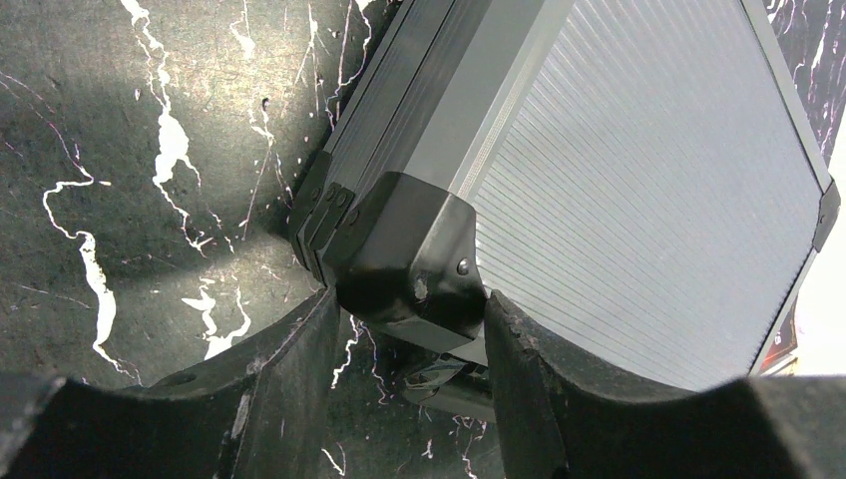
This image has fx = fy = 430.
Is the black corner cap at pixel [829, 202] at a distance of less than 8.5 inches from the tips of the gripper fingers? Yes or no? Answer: no
